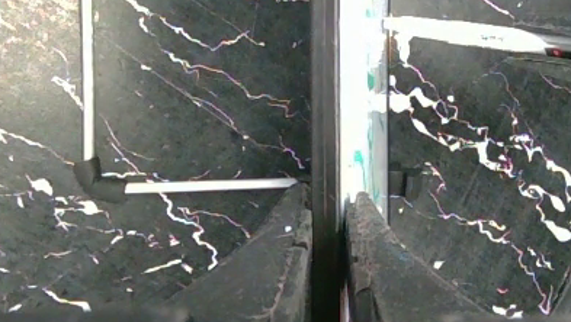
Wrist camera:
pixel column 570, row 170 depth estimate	15.8 inches
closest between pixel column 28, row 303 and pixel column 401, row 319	Pixel column 401, row 319
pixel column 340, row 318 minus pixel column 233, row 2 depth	-7.5 inches
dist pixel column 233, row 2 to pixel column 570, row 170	9.8 inches
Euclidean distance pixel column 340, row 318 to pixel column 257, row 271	1.3 inches
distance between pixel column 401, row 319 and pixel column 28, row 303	9.9 inches
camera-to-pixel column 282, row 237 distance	4.3 inches
